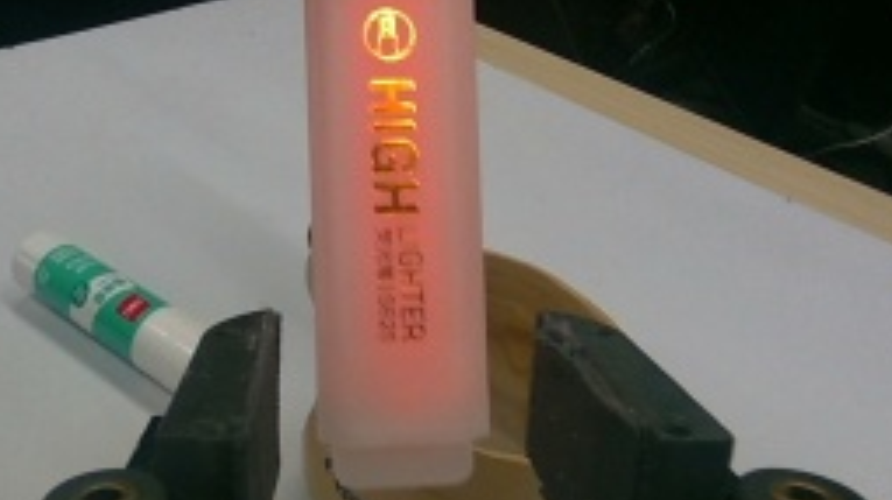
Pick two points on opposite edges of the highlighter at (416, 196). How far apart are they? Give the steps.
Physical size: about 2.0 cm
Endpoints: (313, 200), (477, 195)
Size in the image = sqrt((477 - 313)^2 + (200 - 195)^2) = 164 px
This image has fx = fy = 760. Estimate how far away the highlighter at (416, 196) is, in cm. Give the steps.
Depth = focal length * physical size / size in the image = 760 * 2.0 / 164 = 9.3 cm
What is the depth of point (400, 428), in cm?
8.8
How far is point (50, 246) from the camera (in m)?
0.29
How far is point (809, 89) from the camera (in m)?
1.47
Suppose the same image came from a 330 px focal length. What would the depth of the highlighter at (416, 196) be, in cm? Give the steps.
Depth = focal length * physical size / size in the image = 330 * 2.0 / 164 = 4.0 cm
